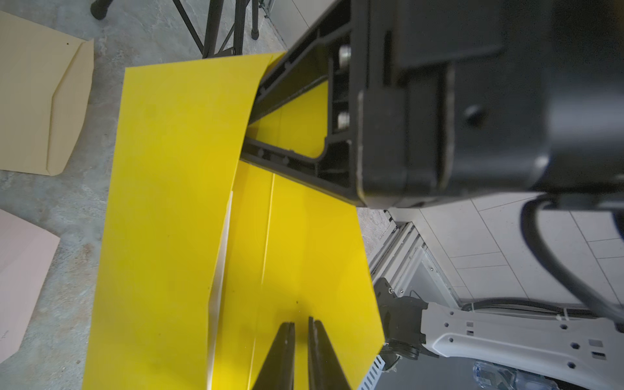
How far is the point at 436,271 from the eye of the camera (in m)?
0.642

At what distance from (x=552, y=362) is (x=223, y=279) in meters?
0.360

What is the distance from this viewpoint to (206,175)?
11.3 cm

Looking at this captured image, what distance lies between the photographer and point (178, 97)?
0.418 feet

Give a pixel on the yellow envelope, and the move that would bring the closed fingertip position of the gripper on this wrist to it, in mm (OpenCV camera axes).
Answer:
[169,202], offset (-75, -52, 27)

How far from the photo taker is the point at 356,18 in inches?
2.72

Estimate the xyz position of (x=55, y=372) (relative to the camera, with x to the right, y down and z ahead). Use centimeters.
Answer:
(-27.5, 17.4, 24.0)

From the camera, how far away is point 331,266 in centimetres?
10.0

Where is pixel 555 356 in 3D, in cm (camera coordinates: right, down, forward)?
(27.6, 15.3, 23.6)

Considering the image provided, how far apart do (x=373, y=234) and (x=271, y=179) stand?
0.491m

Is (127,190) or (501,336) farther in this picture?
(501,336)

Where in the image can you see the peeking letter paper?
[224,243]

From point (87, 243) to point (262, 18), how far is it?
0.583 meters

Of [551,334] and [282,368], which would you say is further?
[551,334]

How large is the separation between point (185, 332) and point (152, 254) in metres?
0.044

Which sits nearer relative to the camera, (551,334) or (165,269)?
(165,269)

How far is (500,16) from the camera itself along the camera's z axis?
49 millimetres

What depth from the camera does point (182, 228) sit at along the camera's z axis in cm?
11.6

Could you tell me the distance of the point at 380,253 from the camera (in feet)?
1.815
